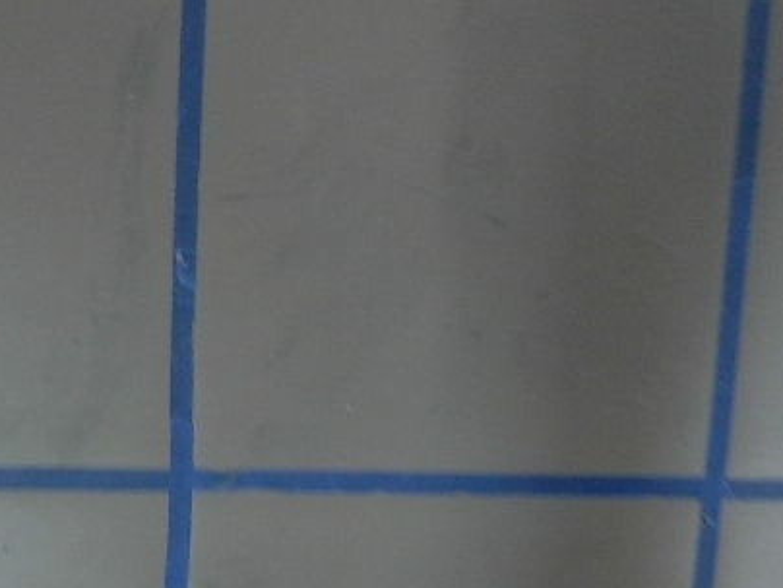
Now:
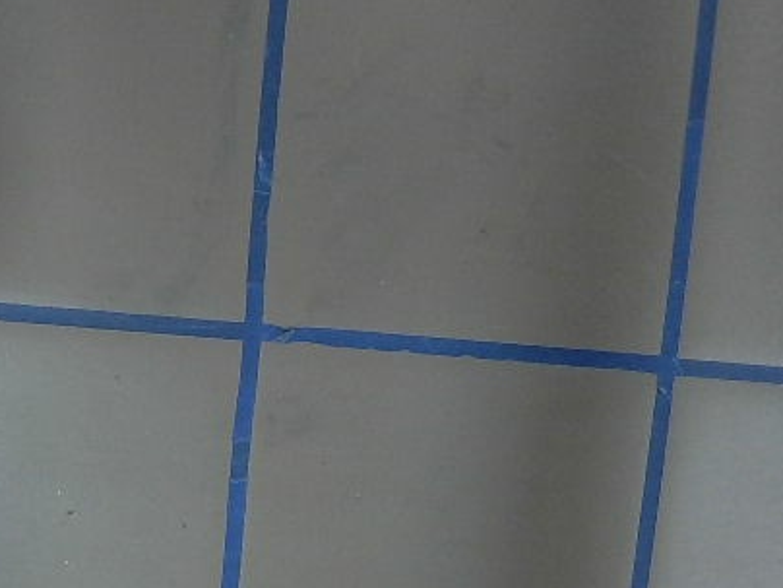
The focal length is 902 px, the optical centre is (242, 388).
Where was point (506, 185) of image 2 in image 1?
[503, 273]
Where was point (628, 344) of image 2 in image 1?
[664, 465]
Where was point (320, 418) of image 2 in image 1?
[275, 583]
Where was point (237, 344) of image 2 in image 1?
[161, 497]
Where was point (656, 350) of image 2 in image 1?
[699, 470]
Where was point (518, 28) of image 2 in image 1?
[511, 65]
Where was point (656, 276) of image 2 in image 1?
[696, 378]
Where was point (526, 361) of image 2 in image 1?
[535, 496]
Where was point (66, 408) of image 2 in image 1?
out of view
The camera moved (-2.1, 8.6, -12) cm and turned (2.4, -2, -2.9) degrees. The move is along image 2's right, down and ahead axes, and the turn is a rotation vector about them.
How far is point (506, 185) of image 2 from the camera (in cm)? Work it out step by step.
Match in image 1: (503, 273)
Lens distortion: small
Without the rotation = (503, 273) rotated by (-2.4, 2, 2.9) degrees = (541, 324)
Shift in y = 324 - 185 = 139 px
Pixels from centre = 324 - 388 = -64 px
Depth = (focal length × move down - pixels from centre × move ahead) / shift = (902 × 8.6 - (-64) × (-12)) / 139 = (7757.2 - 768) / 139 = 6989.2 / 139 = 50.3 cm
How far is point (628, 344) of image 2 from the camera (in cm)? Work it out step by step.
Match in image 1: (664, 465)
Lens distortion: small
Without the rotation = (664, 465) rotated by (-2.4, 2, 2.9) degrees = (700, 527)
Shift in y = 527 - 344 = 183 px
Pixels from centre = 527 - 388 = 139 px
Depth = (focal length × move down - pixels from centre × move ahead) / shift = (902 × 8.6 - 139 × (-12)) / 183 = (7757.2 - (-1668)) / 183 = 9425.2 / 183 = 51.5 cm
